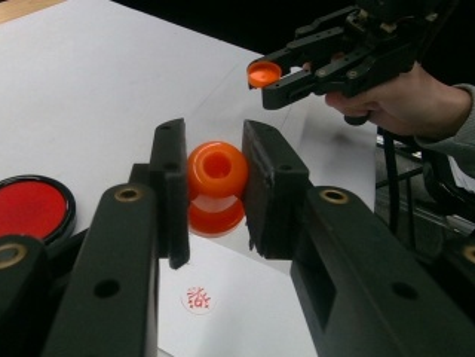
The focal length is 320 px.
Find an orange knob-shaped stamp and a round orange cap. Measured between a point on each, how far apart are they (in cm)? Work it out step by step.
Orange knob-shaped stamp: at (215, 170), depth ≈ 10.0 cm
Round orange cap: at (263, 72), depth ≈ 26.6 cm
Gap in the image plane ≈ 10.0 cm
Depth gap = 26.6 - 10.0 = 16.6 cm
Straight-line distance = sqrt(gap in the image plane^2 + depth gap^2) = sqrt(10.0^2 + 16.6^2) = 19.4 cm
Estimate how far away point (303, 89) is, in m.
0.254
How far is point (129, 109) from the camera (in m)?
0.339
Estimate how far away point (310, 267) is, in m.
0.076
